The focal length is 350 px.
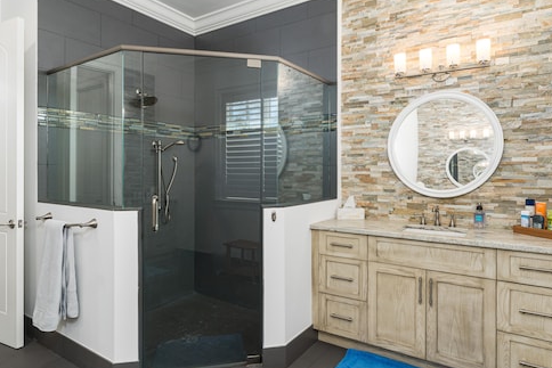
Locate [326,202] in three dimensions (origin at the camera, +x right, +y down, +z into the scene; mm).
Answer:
(425, 150, 2872)

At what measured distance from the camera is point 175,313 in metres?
2.43

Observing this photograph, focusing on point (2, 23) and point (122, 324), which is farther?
point (2, 23)

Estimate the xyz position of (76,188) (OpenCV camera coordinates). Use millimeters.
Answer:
(-1398, 30, 2477)

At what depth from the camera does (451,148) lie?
2.60 metres

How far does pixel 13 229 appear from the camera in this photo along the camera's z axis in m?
2.60

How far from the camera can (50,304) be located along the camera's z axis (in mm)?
2302

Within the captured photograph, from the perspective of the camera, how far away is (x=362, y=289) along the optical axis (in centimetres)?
246

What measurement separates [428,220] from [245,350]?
1640 millimetres

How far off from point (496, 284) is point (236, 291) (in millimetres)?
1661

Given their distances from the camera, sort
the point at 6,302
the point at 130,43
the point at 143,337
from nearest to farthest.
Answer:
the point at 143,337
the point at 6,302
the point at 130,43

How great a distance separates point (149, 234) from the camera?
7.60 feet

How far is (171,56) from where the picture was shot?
7.73ft

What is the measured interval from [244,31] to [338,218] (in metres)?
2.13

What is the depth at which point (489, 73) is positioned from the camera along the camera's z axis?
7.93 ft

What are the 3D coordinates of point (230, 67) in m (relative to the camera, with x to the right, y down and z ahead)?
(-0.32, -0.83, 2.44)

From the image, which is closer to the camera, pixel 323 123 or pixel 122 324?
pixel 122 324

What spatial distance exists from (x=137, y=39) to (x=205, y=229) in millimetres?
2027

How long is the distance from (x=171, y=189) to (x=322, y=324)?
1496 mm

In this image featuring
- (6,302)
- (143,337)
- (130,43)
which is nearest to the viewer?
(143,337)

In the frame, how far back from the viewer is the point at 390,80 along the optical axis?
111 inches

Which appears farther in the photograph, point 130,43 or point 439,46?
point 130,43

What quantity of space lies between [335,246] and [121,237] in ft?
4.78
